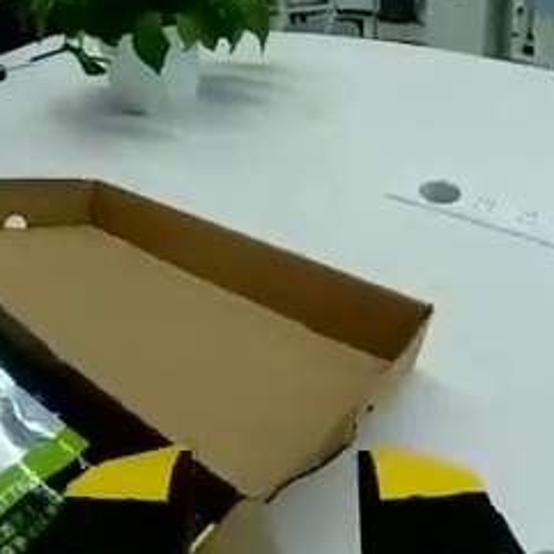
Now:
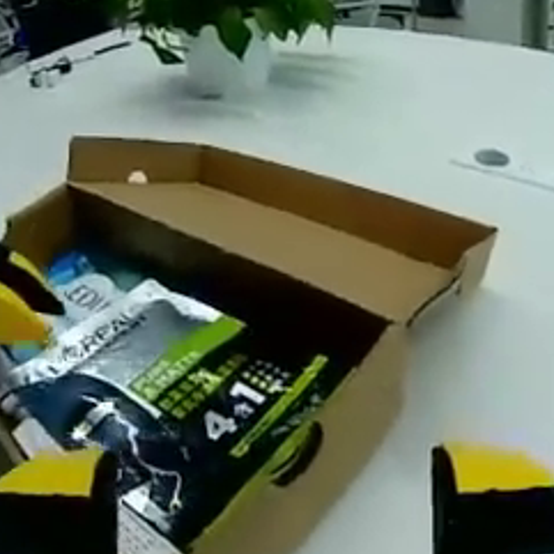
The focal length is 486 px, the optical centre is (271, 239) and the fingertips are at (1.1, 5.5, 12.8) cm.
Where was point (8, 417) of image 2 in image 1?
out of view
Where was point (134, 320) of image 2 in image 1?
out of view
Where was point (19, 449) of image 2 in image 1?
out of view
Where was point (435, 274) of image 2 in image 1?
[351, 367]
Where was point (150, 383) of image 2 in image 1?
out of view
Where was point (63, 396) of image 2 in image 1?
out of view
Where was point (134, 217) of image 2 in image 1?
out of view
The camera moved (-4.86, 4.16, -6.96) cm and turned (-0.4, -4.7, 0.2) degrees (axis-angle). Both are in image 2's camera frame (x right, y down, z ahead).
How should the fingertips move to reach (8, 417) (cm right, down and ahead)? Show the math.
Match in image 1: out of view, so can't triangulate
Depth by eye ≈ 25.5 cm
Right of the camera ≈ -16.4 cm
Down from the camera ≈ 11.0 cm
From the fingertips = (right, down, depth) − fingertips = (-16.4, 11.0, 25.5) − (1.1, 5.5, 12.8) = (-17.5, 5.5, 12.7) cm
If I closed now, would that point be between the fingertips? no
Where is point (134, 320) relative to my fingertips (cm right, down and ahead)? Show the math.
Match in image 1: out of view, so can't triangulate
Depth by eye ≈ 27.4 cm
Right of the camera ≈ -8.0 cm
Down from the camera ≈ 4.7 cm
From the fingertips = (right, down, depth) − fingertips = (-8.0, 4.7, 27.4) − (1.1, 5.5, 12.8) = (-9.1, -0.8, 14.6) cm
If I closed now, would that point be between the fingertips? no
